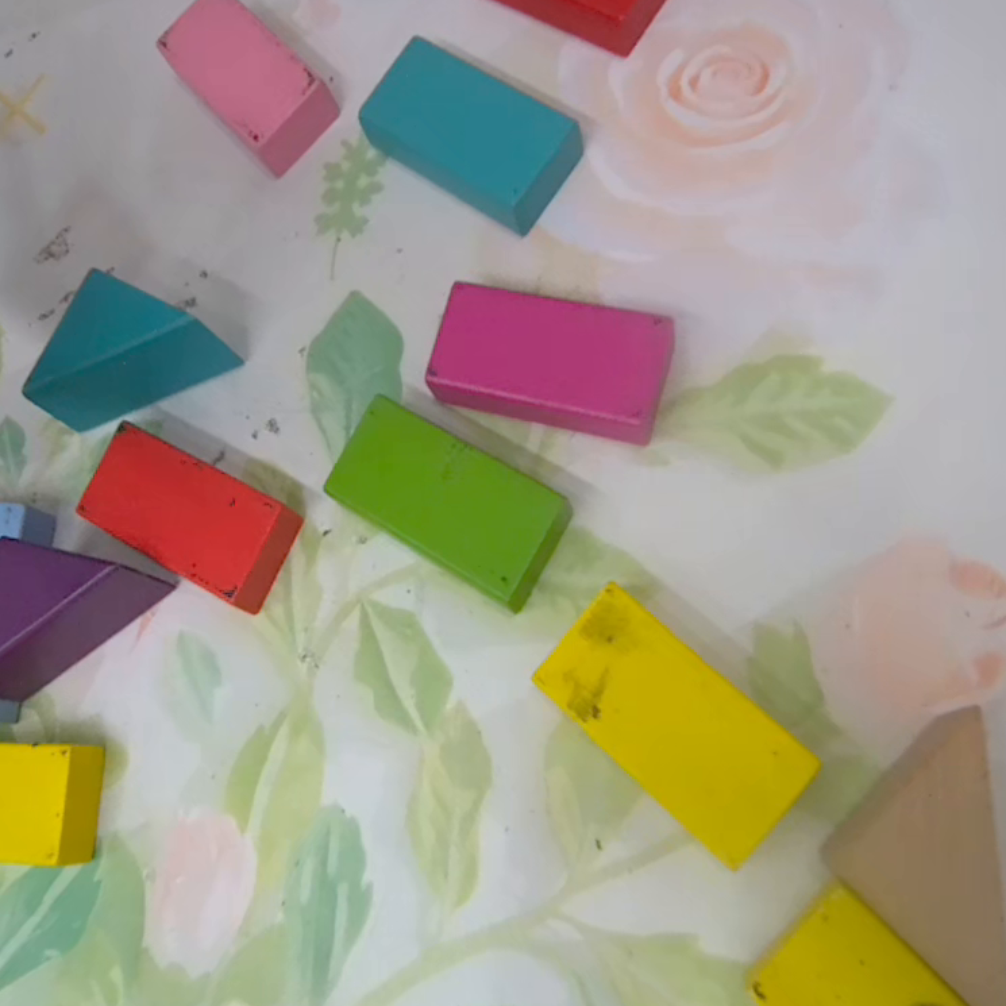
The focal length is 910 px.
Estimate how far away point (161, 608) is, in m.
0.263
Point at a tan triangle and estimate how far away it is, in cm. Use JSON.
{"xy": [910, 847], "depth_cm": 17.5}
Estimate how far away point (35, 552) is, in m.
0.244
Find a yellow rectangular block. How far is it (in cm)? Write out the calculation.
Pixel: (694, 740)
Opposite edges: (631, 775), (718, 675)
Apparent size = sqrt((718 - 631)^2 + (775 - 675)^2) = 133 px
Physical size: about 2.9 cm
Distance from the camera = focal length * physical size / apparent size = 910 * 2.9 / 133 = 19.8 cm
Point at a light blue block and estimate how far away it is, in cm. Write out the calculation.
Pixel: (459, 127)
Opposite edges: (383, 79), (561, 186)
Apparent size = sqrt((561 - 383)^2 + (186 - 79)^2) = 208 px
Physical size: about 6.2 cm
Distance from the camera = focal length * physical size / apparent size = 910 * 6.2 / 208 = 27.1 cm
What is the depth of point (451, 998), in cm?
21.9
